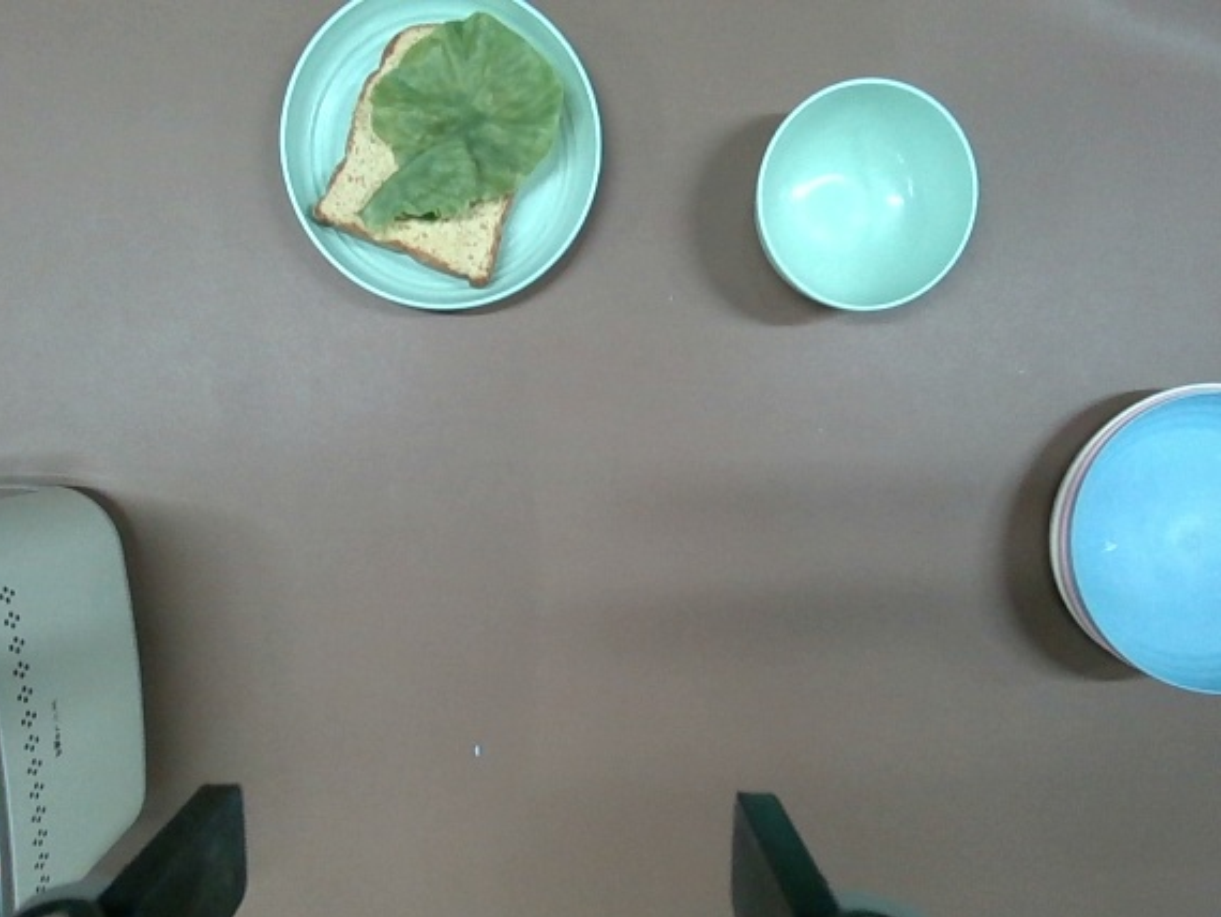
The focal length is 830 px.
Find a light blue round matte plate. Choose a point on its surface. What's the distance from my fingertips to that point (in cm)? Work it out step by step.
Where the fingertips would meet: pixel (490, 837), depth ~ 16.4 cm
Light blue round matte plate: pixel (343, 54), depth ~ 51.3 cm
Ahead = object depth - fingertip depth = 51.3 - 16.4 = 34.9 cm
Right of the fingertips ~ -11.3 cm
Down from the fingertips ~ -35.4 cm
Distance = sqrt(ahead**2 + right**2 + down**2) = sqrt(34.9**2 + (-11.3)**2 + (-35.4)**2) = 51.0 cm
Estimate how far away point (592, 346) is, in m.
0.55
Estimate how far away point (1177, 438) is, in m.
0.55
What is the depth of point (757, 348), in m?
0.56
